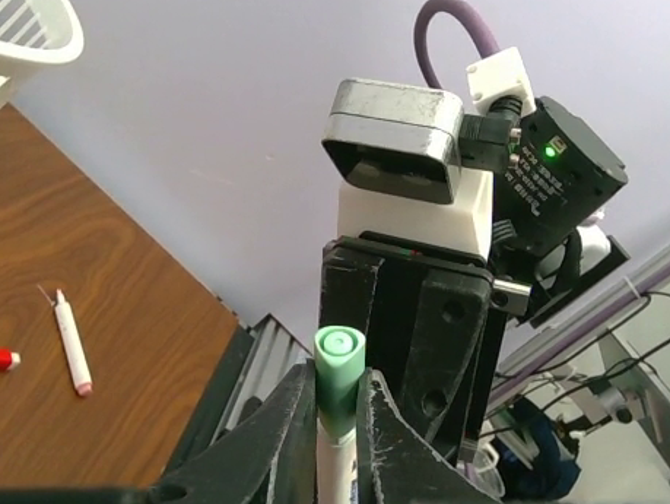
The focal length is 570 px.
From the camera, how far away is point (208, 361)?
0.652 m

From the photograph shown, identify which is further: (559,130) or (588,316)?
(588,316)

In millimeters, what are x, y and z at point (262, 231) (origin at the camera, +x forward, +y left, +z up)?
(796, 100, 27)

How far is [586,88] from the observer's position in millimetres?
672

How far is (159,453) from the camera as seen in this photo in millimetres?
499

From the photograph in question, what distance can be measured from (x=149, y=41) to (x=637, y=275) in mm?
691

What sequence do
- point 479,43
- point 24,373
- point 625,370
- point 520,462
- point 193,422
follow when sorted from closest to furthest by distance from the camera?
point 479,43 < point 24,373 < point 193,422 < point 625,370 < point 520,462

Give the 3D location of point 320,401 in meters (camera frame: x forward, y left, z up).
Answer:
(0.136, 0.003, -0.036)

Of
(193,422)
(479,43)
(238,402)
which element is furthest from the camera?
(238,402)

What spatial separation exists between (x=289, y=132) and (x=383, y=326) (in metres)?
0.564

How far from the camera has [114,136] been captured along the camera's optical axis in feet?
2.526

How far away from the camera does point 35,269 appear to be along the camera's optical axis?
0.542 metres

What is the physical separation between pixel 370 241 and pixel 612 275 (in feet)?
2.109

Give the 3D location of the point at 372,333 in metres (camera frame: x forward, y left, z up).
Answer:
(0.214, -0.015, -0.031)

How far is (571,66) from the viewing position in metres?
0.667

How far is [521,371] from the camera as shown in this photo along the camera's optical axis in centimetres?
78.9

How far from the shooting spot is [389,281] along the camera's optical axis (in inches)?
8.32

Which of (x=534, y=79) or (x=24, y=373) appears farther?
(x=534, y=79)

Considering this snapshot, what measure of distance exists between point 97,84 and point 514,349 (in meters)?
0.666

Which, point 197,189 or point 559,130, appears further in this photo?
point 197,189

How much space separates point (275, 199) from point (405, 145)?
61.3cm

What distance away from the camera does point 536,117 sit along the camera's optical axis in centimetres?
24.9

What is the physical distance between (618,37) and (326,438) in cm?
67.1
